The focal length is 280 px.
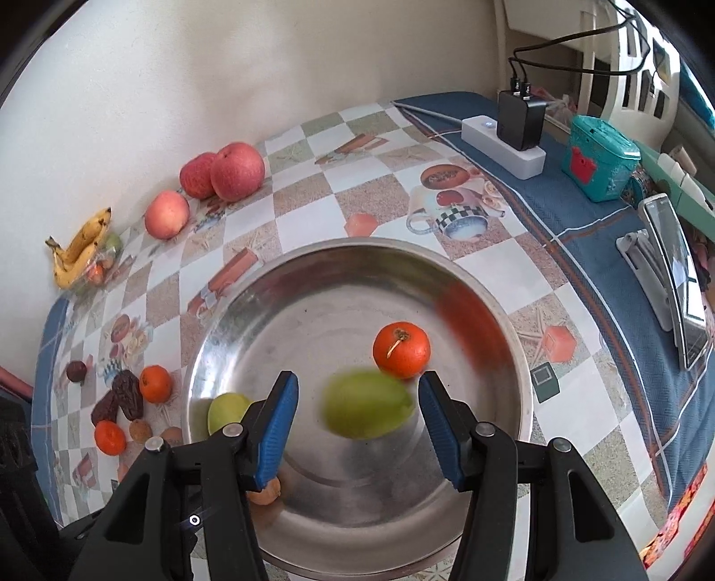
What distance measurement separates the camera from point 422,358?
158mm

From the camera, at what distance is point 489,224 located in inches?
8.60

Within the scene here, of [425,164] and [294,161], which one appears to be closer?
[425,164]

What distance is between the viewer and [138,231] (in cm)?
38.5

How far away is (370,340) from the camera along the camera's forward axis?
0.196 m

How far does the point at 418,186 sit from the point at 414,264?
0.364 ft

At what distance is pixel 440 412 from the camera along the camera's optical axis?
0.291ft

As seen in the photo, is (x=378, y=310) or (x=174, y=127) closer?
(x=378, y=310)

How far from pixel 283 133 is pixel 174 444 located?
0.460 meters

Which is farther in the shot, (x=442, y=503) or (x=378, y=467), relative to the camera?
(x=378, y=467)

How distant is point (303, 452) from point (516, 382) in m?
0.143

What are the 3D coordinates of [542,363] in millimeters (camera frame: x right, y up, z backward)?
(130, -39, -157)

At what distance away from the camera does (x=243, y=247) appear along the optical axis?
262 millimetres

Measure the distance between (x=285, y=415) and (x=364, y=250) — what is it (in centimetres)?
13.6

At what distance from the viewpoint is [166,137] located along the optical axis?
0.322m

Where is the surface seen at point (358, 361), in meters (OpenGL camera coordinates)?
(0.001, -0.038, -0.191)

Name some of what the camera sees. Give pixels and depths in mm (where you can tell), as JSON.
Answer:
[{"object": "steel bowl", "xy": [513, 339], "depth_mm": 141}, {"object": "checkered table", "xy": [309, 188], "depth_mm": 281}, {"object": "blurred pear", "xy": [367, 404]}]

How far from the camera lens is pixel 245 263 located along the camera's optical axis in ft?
0.830
